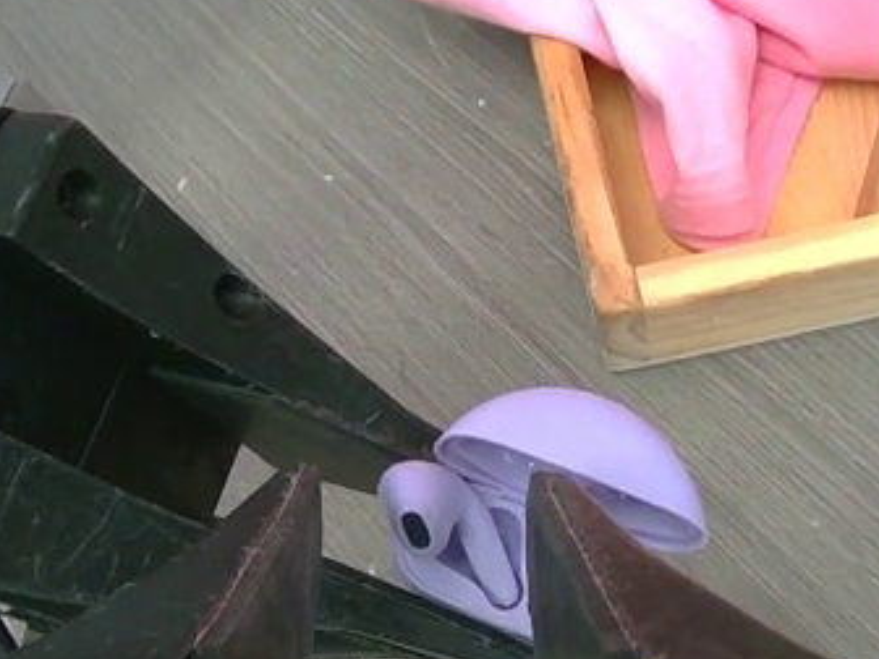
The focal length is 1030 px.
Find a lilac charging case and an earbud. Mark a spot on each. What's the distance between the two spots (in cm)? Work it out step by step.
Lilac charging case: pixel (574, 435), depth ≈ 16.3 cm
Earbud: pixel (440, 521), depth ≈ 16.8 cm
Gap in the image plane ≈ 2.6 cm
Depth gap = 16.8 - 16.3 = 0.5 cm
Straight-line distance = √(gap in the image plane² + depth gap²) = √(2.6² + 0.5²) = 2.6 cm
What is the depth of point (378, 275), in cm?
41.9
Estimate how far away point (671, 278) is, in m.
0.33
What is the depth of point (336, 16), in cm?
47.3
